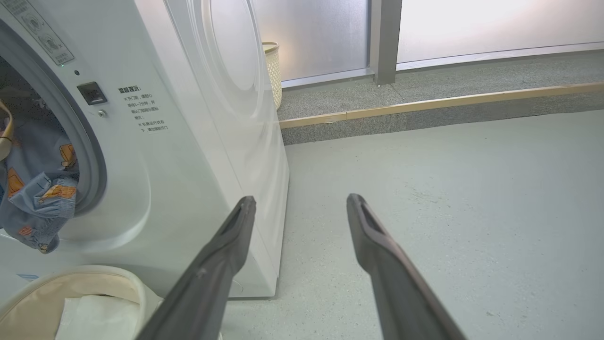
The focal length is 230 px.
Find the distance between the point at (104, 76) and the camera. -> Approximately 209 mm.
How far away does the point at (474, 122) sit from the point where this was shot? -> The camera is 941 mm from the point at (474, 122).
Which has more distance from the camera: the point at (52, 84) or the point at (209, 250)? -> the point at (52, 84)
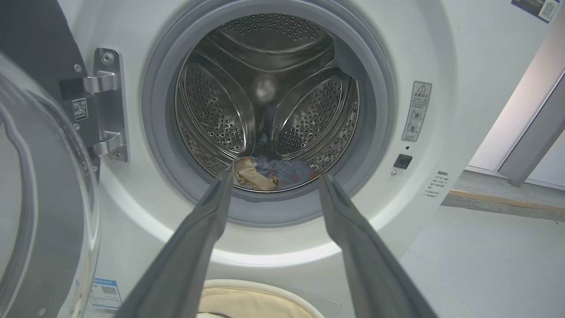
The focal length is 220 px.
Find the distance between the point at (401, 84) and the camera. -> Approximately 270 mm.
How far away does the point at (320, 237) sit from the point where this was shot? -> The camera is 397 mm from the point at (320, 237).
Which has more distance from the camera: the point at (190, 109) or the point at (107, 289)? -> the point at (190, 109)
